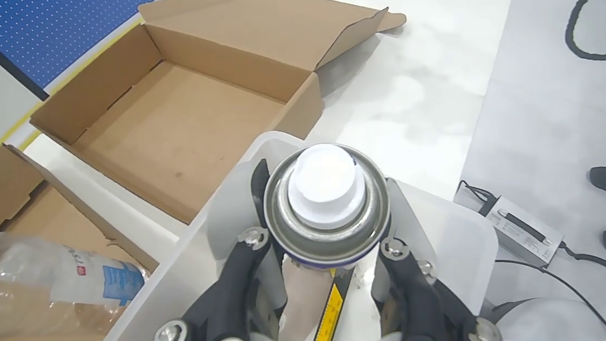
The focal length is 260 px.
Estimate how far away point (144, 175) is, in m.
0.332
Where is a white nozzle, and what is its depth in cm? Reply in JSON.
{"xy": [326, 183], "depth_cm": 9.3}
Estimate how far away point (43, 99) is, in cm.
166.8
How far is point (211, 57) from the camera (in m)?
0.376
